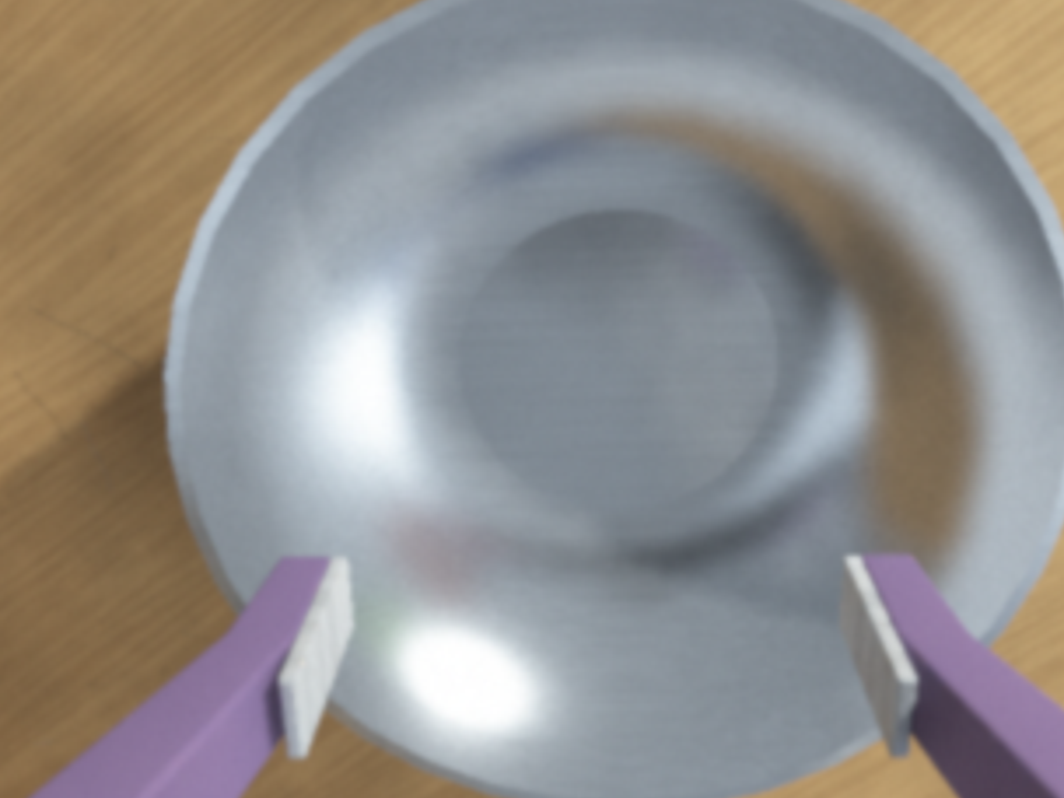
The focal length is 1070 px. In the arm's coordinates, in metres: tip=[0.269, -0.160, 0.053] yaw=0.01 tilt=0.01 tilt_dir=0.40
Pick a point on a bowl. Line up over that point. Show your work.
Bowl: at (628, 372)
Spot straight below the gripper: (589, 376)
Error right in the image ≈ 0.009 m
Error up in the image ≈ 0.001 m
Image right, in the arm's axes = (cos(yaw), sin(yaw)) = (cos(0.01), sin(0.01)) = (1.000, 0.010)
Image up, in the arm's axes = (-sin(yaw), cos(yaw)) = (-0.010, 1.000)
Move = error right · image right + error up · image up = 0.009 · (1.000, 0.010) + 0.001 · (-0.010, 1.000) = (0.009, 0.001) m
Target = tip + move = (0.269, -0.160) + (0.009, 0.001) = (0.278, -0.159) m
Length of the move = √(0.009² + 0.001²) = 0.009 m
Lined up before the move (within 0.02 m)? 0.009 < 0.02, so yes
